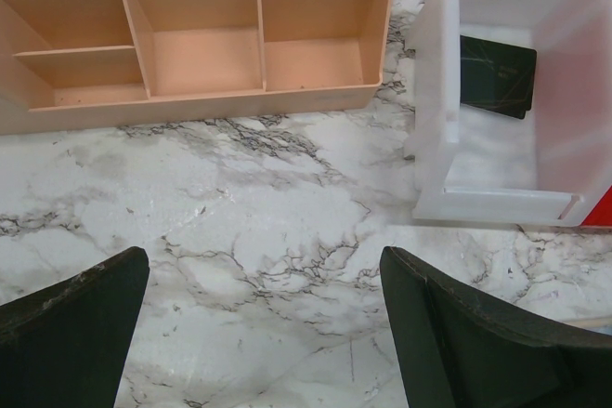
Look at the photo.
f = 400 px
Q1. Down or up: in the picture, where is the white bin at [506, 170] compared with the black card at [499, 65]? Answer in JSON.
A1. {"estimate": "down"}

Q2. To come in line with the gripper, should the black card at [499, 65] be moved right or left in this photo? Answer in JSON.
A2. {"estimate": "left"}

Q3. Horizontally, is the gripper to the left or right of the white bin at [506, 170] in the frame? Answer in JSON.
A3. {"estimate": "left"}

